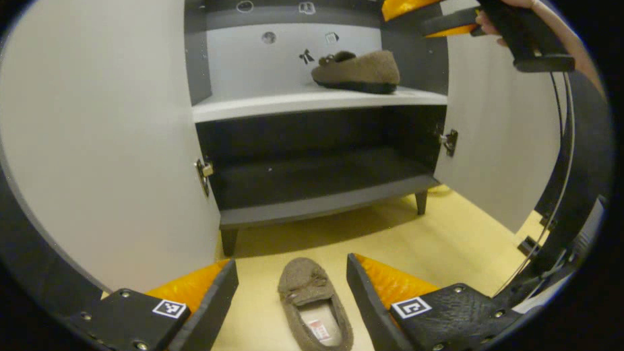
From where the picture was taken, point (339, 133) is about fifty-six centimetres away.
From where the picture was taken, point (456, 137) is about thirty-four centimetres away.
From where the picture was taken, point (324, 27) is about thirty-nine centimetres away.
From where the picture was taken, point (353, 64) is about twenty-nine centimetres away.
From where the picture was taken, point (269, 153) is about fifty-three centimetres away.
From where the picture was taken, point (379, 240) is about forty-two centimetres away.
